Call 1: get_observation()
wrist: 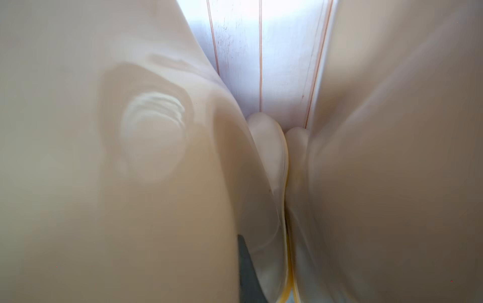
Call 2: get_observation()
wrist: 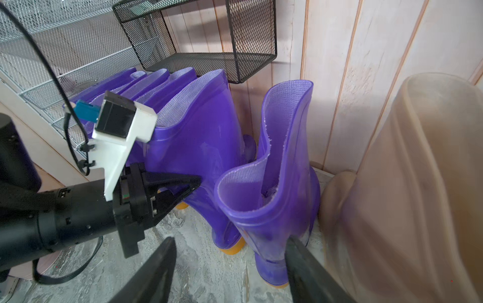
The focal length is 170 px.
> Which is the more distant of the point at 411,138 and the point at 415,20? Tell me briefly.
Looks like the point at 415,20.
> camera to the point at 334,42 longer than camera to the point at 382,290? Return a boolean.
True
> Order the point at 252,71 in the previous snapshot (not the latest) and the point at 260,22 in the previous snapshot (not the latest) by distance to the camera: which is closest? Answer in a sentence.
The point at 260,22 in the previous snapshot (not the latest) is the nearer one.
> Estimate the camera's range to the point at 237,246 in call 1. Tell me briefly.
Depth: 8.1 centimeters.
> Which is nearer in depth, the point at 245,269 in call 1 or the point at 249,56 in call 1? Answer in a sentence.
The point at 245,269 in call 1 is closest.
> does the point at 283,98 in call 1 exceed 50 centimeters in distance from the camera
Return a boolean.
False
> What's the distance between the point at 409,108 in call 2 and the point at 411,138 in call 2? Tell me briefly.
Looks like 2.1 centimeters.
